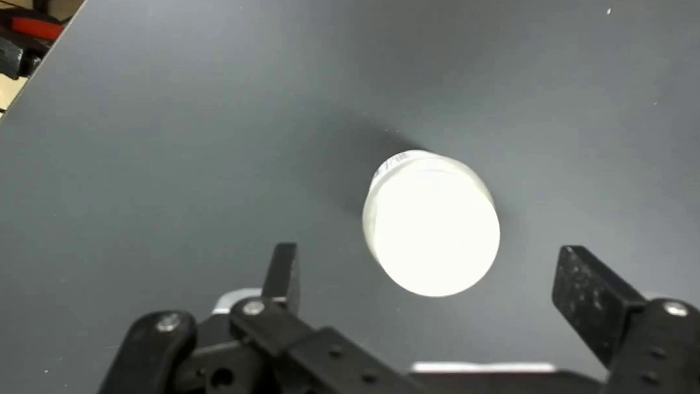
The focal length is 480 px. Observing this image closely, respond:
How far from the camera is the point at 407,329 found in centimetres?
27.4

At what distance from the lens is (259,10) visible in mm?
255

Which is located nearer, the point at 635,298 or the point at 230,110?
the point at 635,298

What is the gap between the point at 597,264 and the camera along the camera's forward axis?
142 mm

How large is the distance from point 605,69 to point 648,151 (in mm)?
49

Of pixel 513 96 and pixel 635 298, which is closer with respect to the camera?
pixel 635 298

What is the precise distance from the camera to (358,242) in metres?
0.268

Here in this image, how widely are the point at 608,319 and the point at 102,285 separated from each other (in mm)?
266

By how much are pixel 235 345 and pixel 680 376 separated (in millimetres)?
89

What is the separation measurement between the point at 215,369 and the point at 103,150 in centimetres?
20.5

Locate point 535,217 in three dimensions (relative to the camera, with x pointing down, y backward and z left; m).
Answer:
(0.011, -0.261, -0.100)

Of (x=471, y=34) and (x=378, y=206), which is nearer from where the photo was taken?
(x=378, y=206)

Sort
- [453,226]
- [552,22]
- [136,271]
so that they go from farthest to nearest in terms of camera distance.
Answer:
[136,271]
[552,22]
[453,226]

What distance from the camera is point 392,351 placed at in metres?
0.276

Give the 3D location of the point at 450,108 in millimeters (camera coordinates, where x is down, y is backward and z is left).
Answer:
(-47, -256, -53)

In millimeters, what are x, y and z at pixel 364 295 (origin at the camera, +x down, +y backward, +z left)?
(56, -273, -8)

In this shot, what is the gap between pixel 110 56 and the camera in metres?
0.263

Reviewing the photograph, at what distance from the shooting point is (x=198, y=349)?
106 millimetres

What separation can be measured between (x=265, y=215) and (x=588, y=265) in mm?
174

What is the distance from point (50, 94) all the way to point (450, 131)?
22.4 centimetres

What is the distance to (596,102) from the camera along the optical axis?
9.89 inches

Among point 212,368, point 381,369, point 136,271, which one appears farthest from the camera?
point 136,271

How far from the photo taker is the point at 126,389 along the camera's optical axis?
0.086 meters
